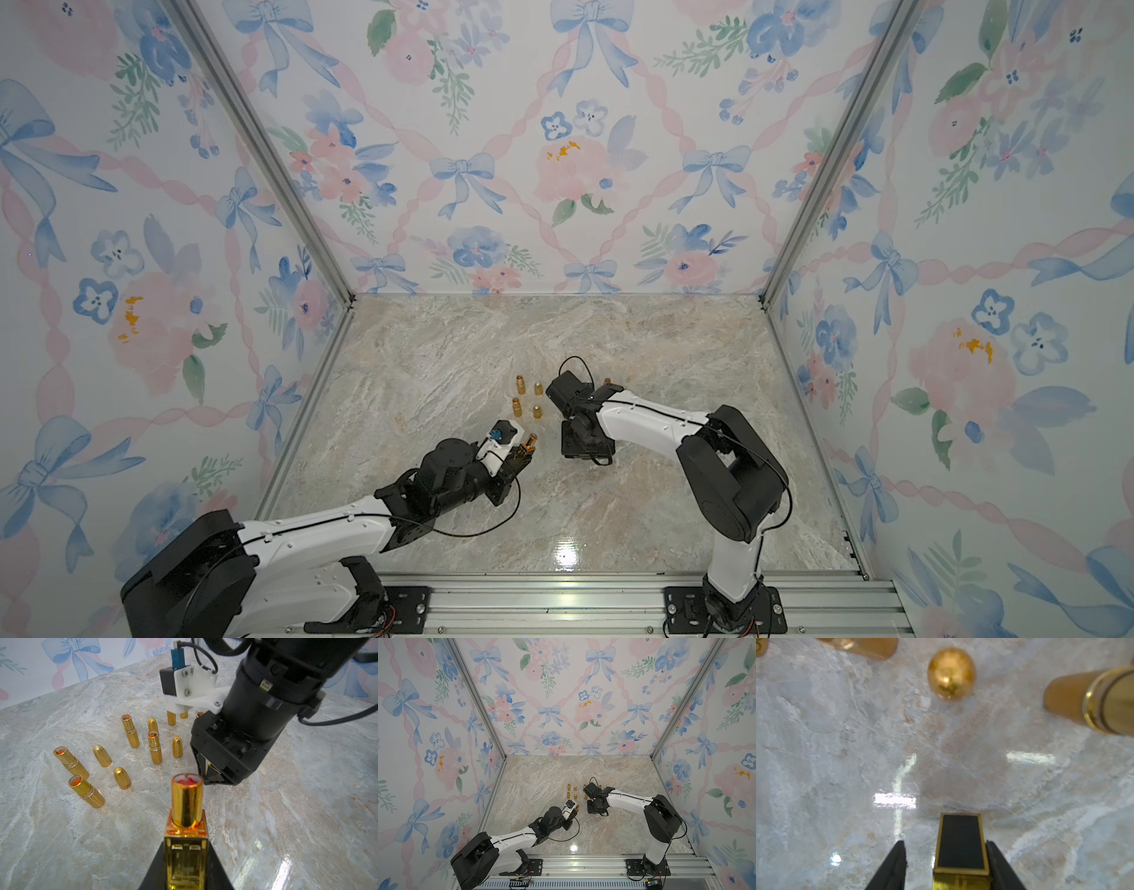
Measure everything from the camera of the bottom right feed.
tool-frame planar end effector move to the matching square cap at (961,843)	Right 0.2 inches, up 0.4 inches.
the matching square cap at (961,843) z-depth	3.5 inches.
